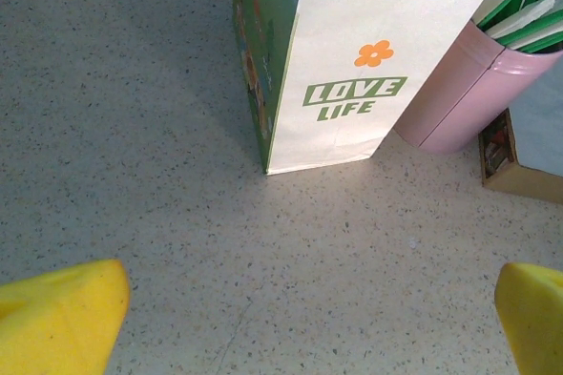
Identify whether the bag @ <382, 31> is left or right of the gripper in the image. Answer: Right.
The pink cup @ <459, 98>, relative to the gripper: left side or right side? Answer: Right!
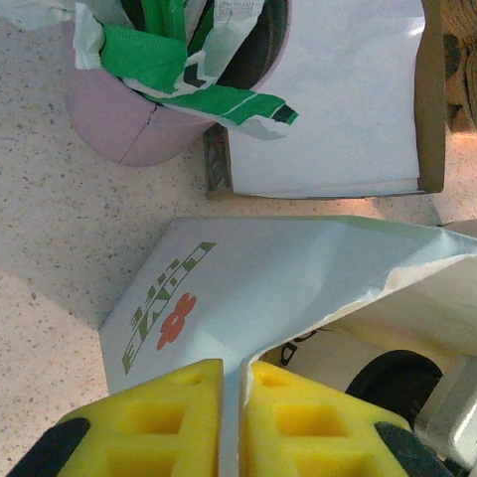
Identify whether the sticks @ <172, 18> is left or right of the gripper in the image. Answer: Left.
The pink cup @ <121, 129>, relative to the gripper: left side or right side? Answer: Left!
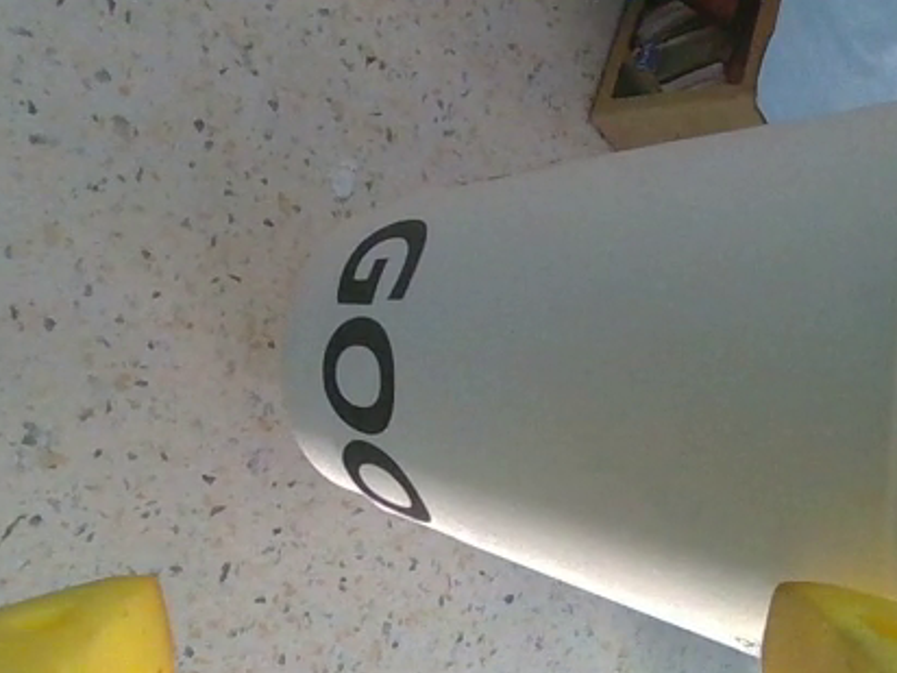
Identify whether the cup @ <693, 382> is left or right of the gripper in the image. Answer: Right.
The wooden box @ <693, 33>, relative to the gripper: left side or right side? Answer: Right!
